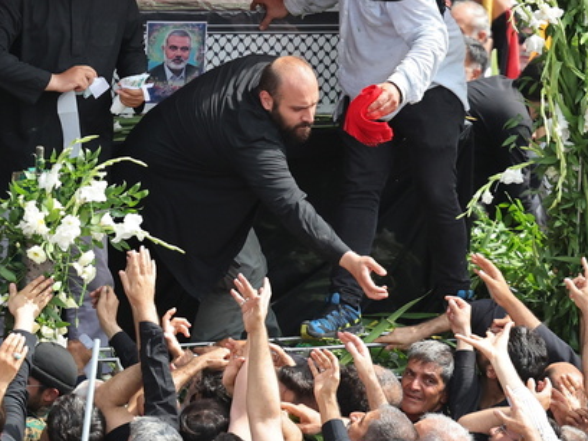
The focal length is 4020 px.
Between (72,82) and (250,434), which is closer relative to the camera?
(250,434)

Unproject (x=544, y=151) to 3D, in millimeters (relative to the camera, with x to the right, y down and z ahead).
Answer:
(1115, -308, 17902)

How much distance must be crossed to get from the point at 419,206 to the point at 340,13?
1009 mm

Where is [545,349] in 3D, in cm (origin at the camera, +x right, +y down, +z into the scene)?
(105, 54, 1670)

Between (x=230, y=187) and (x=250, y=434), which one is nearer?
(x=250, y=434)

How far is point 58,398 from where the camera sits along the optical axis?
15112mm

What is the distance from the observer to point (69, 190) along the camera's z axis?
54.2 feet

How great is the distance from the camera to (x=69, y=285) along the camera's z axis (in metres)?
16.7

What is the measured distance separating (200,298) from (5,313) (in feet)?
4.52

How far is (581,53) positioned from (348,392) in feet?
7.70

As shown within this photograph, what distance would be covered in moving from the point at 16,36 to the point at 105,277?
1.11m

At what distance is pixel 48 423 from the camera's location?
1456 centimetres

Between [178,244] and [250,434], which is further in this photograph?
[178,244]

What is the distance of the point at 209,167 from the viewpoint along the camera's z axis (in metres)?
17.6

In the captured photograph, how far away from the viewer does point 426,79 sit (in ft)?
56.7

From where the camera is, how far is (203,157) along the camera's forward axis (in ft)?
57.4

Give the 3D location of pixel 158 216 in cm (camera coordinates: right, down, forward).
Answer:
(-60, -2, 1774)

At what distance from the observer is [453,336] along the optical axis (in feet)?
59.2

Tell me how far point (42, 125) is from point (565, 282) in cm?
236

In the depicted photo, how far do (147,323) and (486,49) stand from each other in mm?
6922

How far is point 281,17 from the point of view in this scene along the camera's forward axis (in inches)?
751
